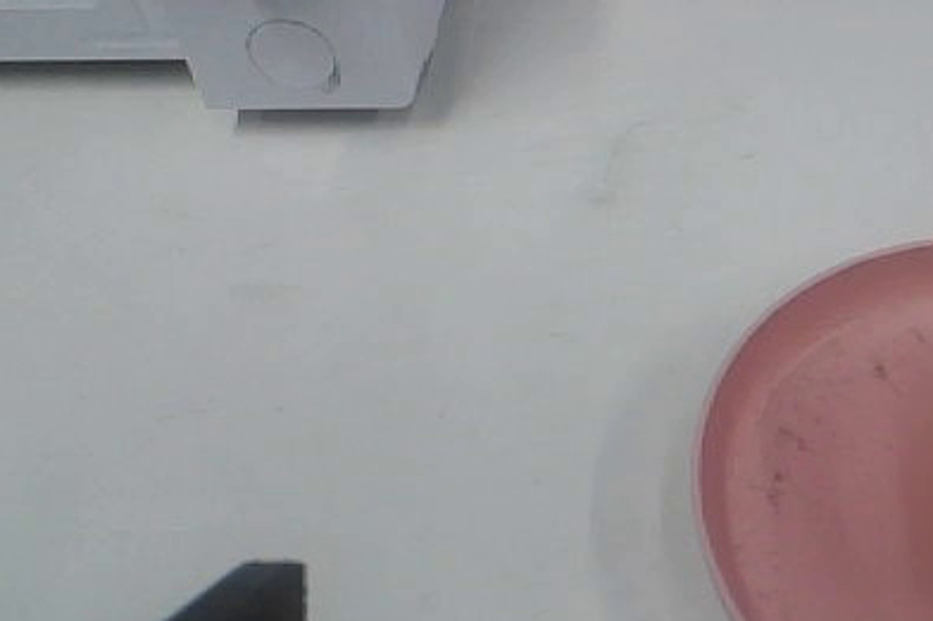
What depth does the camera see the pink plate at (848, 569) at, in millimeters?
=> around 383mm
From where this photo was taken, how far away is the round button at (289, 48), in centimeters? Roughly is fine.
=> around 50cm
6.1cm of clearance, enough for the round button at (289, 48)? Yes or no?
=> yes
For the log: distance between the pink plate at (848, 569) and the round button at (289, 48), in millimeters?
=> around 313mm
